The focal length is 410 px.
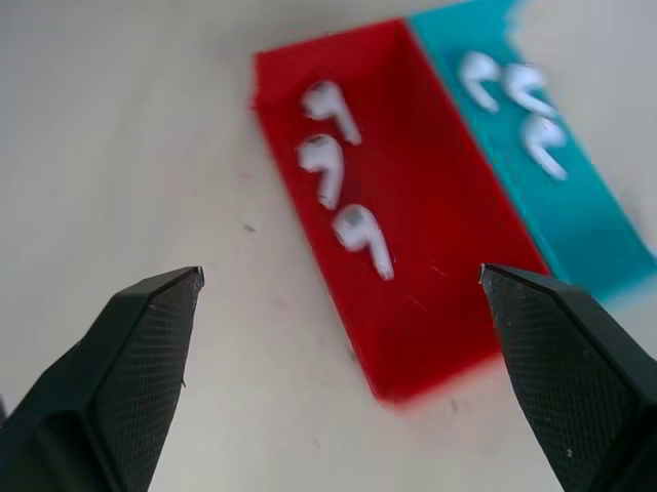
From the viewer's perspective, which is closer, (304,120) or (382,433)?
(382,433)

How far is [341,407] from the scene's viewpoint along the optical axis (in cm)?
17.0

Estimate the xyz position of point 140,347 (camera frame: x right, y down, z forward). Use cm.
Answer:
(-3.1, 1.8, 6.9)

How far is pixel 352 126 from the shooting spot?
0.691 ft

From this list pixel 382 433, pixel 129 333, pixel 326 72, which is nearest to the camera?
pixel 129 333

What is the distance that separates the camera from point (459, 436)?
16.6cm

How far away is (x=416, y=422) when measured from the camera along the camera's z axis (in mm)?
169

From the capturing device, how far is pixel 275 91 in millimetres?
205

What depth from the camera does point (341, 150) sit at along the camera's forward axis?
209 millimetres

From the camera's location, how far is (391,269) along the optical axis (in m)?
0.19

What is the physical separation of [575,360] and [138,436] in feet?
0.24

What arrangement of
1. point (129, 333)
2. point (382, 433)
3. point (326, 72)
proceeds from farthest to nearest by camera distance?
point (326, 72) > point (382, 433) > point (129, 333)

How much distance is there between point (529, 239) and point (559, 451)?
0.14m

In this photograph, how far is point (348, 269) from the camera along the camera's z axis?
193 mm

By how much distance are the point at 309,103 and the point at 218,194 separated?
6.6 cm

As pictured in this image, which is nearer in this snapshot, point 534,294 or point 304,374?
point 534,294

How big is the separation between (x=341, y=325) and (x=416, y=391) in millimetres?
43

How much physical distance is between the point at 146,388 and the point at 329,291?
122 millimetres

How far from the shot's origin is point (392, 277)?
193 millimetres

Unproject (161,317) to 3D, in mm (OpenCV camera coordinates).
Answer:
(-31, 14, 78)

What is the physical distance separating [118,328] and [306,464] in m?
0.12

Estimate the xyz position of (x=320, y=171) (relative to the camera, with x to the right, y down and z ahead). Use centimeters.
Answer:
(-0.1, -3.8, 20.7)

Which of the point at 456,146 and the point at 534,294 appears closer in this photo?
the point at 534,294
